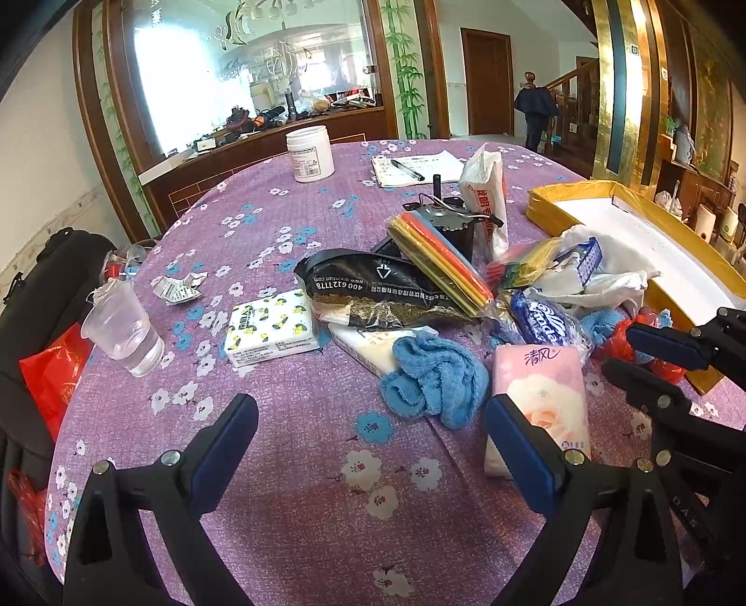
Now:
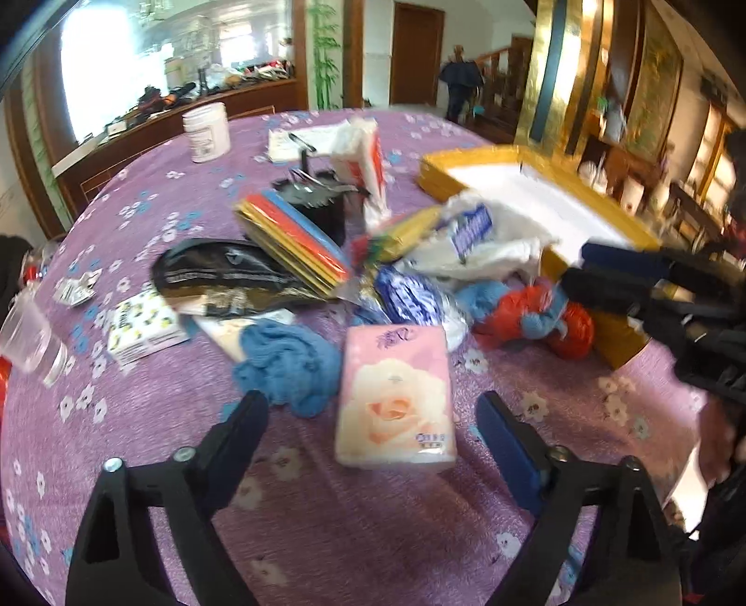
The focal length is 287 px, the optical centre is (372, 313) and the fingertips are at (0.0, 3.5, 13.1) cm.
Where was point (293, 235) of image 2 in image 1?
[443, 255]
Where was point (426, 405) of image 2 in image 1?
[569, 416]
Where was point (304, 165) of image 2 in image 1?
[436, 190]
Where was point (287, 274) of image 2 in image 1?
[436, 292]
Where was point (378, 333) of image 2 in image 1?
[524, 352]
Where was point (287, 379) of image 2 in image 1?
[447, 390]
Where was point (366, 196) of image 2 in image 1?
[497, 223]
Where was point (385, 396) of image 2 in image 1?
[535, 407]
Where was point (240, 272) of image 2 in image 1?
[387, 286]
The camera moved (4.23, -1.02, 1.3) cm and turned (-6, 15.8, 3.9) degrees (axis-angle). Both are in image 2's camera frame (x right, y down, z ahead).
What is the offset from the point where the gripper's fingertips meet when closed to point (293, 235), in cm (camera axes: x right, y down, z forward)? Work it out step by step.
In image 1: (443, 255)
Lens distortion: too large to triangulate
Depth by eye ≈ 16.3 cm
Right of the camera ≈ -4.7 cm
Down from the camera ≈ -4.7 cm
From the fingertips = (right, down, depth) − fingertips = (-4.7, -4.7, 16.3) − (0.0, 3.5, 13.1) = (-4.7, -8.2, 3.2) cm
Between the fingers? no
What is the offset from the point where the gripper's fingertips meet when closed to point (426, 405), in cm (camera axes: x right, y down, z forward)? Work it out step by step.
In image 1: (569, 416)
Lens distortion: too large to triangulate
Depth by eye ≈ 12.9 cm
Right of the camera ≈ 2.6 cm
Down from the camera ≈ 4.3 cm
From the fingertips = (right, down, depth) − fingertips = (2.6, 4.3, 12.9) − (0.0, 3.5, 13.1) = (2.6, 0.8, -0.2) cm
Between the fingers? maybe
